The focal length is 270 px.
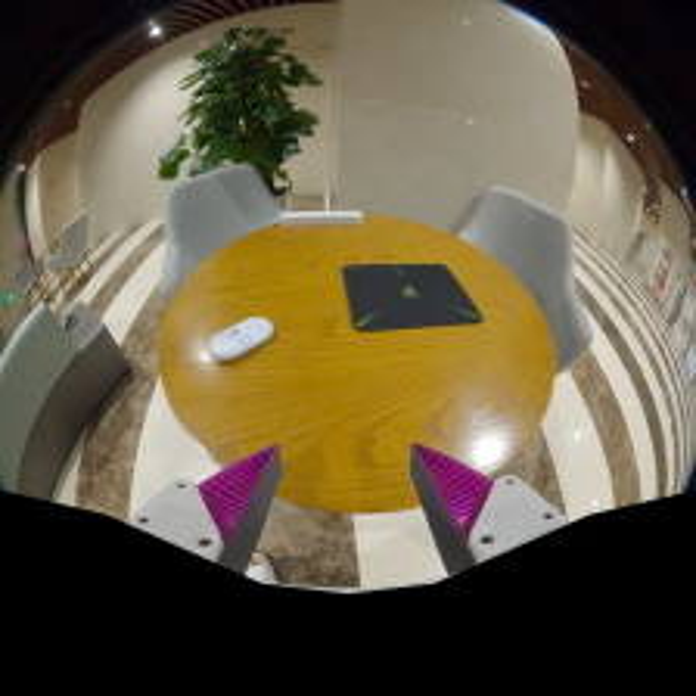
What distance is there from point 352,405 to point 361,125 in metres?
1.10

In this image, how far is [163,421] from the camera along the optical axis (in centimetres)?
107.8

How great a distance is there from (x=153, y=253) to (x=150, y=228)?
1131mm

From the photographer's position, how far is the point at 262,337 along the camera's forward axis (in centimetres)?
39.8

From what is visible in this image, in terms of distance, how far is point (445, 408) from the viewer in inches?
13.42

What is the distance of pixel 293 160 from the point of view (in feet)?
9.47

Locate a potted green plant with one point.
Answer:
(243,100)

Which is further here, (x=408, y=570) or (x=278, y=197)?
(x=278, y=197)

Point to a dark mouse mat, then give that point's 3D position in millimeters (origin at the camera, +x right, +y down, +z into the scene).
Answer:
[405, 296], at (107, -94, 497)

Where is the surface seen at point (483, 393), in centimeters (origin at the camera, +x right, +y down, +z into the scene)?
(19.6, 6.7, 35.7)

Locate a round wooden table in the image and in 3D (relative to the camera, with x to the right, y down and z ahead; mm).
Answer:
[343,421], at (-6, 91, 327)

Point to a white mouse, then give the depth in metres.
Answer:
(240, 337), 0.384 metres

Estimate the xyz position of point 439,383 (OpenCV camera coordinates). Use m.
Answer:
(0.129, 0.052, 0.368)

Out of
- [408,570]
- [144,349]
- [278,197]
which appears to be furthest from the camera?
[278,197]

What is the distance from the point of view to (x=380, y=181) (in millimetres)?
1044

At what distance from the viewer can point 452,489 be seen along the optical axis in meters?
0.10

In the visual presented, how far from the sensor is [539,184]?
99.6cm

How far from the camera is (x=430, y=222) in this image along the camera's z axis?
1.21m

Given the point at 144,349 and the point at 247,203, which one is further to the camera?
the point at 144,349

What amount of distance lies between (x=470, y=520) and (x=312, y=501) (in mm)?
223

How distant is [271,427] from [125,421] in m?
1.36
